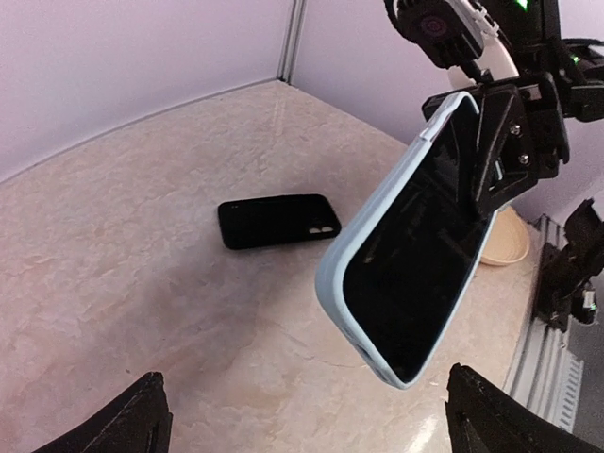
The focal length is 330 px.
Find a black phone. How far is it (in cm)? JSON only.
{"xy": [278, 219], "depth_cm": 42.6}
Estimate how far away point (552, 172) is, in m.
0.174
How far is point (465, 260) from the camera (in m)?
0.151
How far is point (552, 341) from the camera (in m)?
0.358
